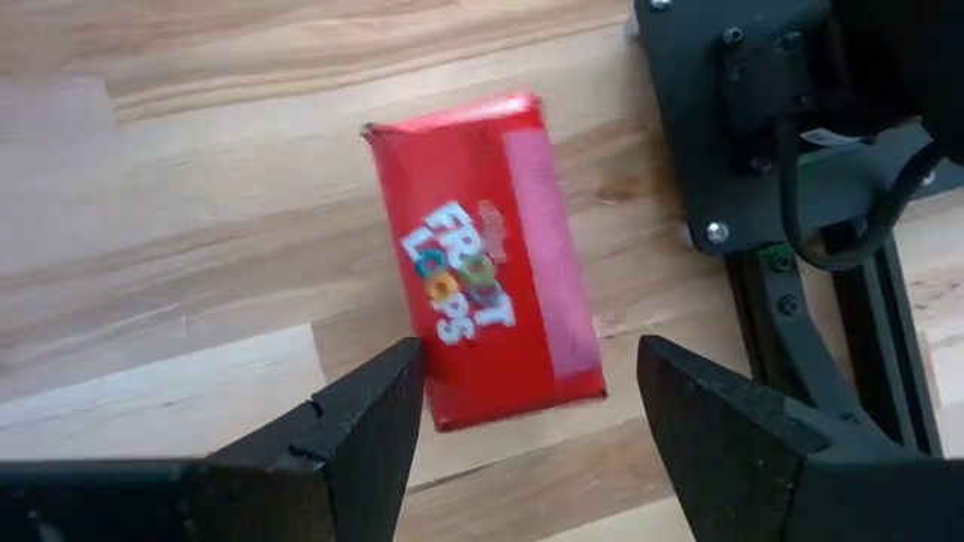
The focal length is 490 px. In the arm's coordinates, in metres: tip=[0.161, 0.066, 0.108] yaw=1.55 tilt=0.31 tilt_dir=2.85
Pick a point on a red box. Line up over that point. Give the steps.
Red box: pixel (514, 291)
Where the gripper would land: (529, 342)
Error right in the image: about -0.004 m
Error up in the image: about 0.013 m
Image right, in the arm's axes = (cos(yaw), sin(yaw)) = (cos(1.55), sin(1.55)) = (0.021, 1.000)
Image up, in the arm's axes = (-sin(yaw), cos(yaw)) = (-1.000, 0.021)
Move = error right * image right + error up * image up = -0.004 * (0.021, 1.000) + 0.013 * (-1.000, 0.021) = (-0.013, -0.004) m
Goal = tip + move = (0.161, 0.066) + (-0.013, -0.004) = (0.148, 0.062) m
Distance to move = sqrt((-0.013)^2 + (-0.004)^2) = 0.014 m
Lined up already (within 0.02 m)? 0.014 < 0.02, so yes
